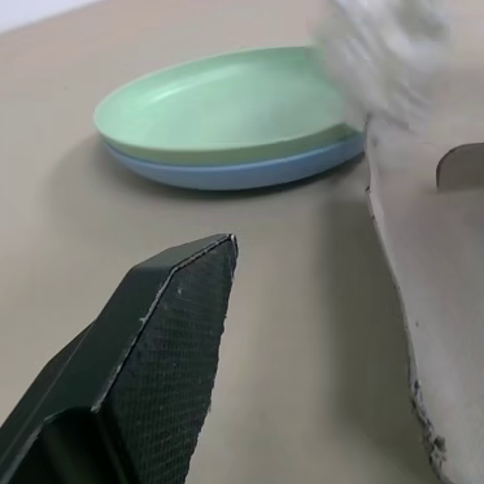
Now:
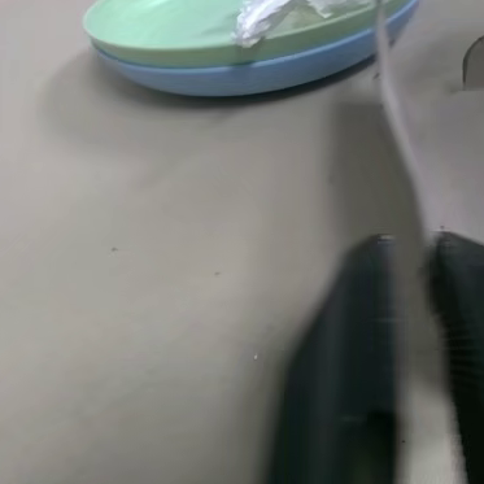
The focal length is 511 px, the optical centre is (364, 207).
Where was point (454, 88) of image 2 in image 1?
[429, 190]
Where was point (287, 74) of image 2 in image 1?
[280, 174]
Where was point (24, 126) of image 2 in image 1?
[29, 211]
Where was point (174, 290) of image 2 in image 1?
hidden
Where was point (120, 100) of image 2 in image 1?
[122, 189]
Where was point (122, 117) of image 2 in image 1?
[124, 206]
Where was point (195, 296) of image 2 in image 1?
hidden
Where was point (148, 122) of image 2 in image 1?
[149, 212]
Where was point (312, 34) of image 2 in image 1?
[304, 141]
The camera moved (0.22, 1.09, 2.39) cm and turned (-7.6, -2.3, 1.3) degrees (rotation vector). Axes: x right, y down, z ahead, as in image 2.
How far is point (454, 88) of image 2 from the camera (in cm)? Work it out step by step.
Match in image 1: (429, 190)
Lens distortion: small
Corrected for the turn = (429, 190) rotated by (7.6, 2.3, -1.3) degrees = (450, 119)
Parallax in y = 119 - 88 = 31 px
Pixels from centre = 119 - 207 = -88 px
Depth = (focal length × move down - pixels from centre × move ahead) / parallax = (511 × 1.09 - (-88) × 2.39) / 31 = (556.99 - (-210.32)) / 31 = 767.31 / 31 = 24.8 cm
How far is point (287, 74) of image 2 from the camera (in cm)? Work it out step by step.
Match in image 1: (280, 174)
Lens distortion: small
Corrected for the turn = (280, 174) rotated by (7.6, 2.3, -1.3) degrees = (298, 107)
Parallax in y = 107 - 74 = 33 px
Pixels from centre = 107 - 207 = -100 px
Depth = (focal length × move down - pixels from centre × move ahead) / parallax = (511 × 1.09 - (-100) × 2.39) / 33 = (556.99 - (-239)) / 33 = 795.99 / 33 = 24.1 cm
